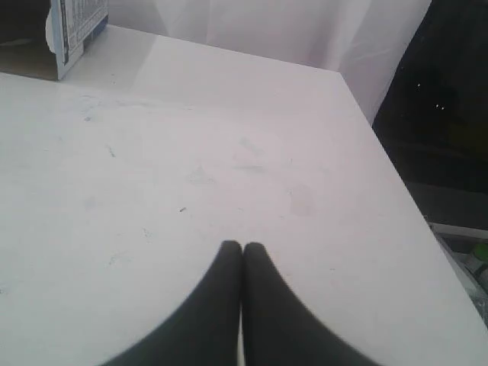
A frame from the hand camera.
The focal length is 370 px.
[INFO] sideways move to the box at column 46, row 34: 22.2 cm left.
[INFO] tool tip to the box along axis: 36.7 cm.
